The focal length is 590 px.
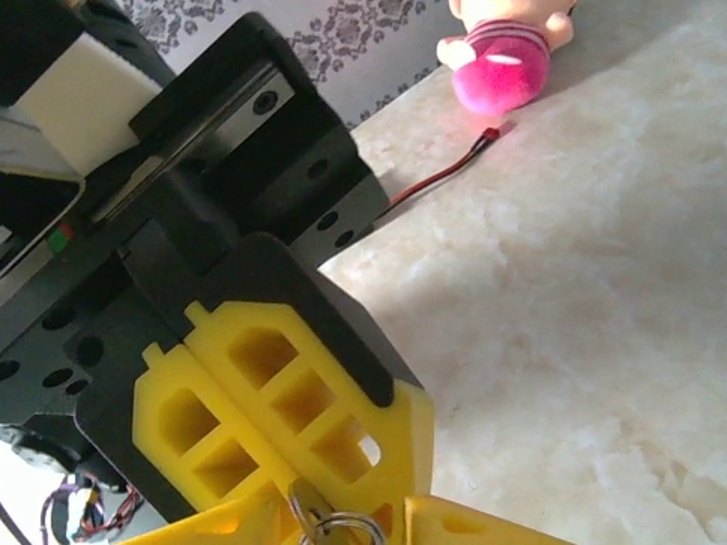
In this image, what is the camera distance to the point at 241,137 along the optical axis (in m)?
0.124

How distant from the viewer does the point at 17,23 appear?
68 mm

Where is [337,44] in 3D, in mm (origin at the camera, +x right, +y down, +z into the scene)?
(-32, -269, 710)

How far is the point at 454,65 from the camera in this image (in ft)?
1.898

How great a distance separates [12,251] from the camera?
0.114 metres

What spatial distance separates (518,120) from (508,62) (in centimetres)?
6.2

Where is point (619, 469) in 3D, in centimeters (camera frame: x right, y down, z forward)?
(15.3, 11.8, 35.4)

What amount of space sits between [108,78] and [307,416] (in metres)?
0.071

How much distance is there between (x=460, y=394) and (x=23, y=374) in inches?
13.70

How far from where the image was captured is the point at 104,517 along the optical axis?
0.485 meters

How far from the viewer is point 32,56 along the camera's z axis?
0.242 ft

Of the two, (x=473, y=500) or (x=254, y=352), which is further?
(x=473, y=500)

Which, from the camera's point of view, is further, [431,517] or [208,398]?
[208,398]

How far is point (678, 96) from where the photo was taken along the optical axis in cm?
51.7

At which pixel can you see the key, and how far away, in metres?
[305, 511], 0.103 metres

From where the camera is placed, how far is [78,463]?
0.449 metres

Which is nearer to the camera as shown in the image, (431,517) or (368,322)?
(431,517)
